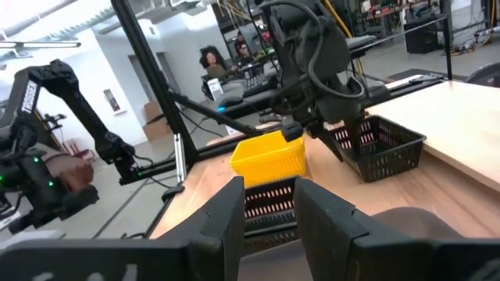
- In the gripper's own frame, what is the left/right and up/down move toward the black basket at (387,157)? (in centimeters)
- Right: 20.5 cm; down: 10.2 cm.
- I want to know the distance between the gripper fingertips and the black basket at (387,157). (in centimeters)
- 34.6 cm.
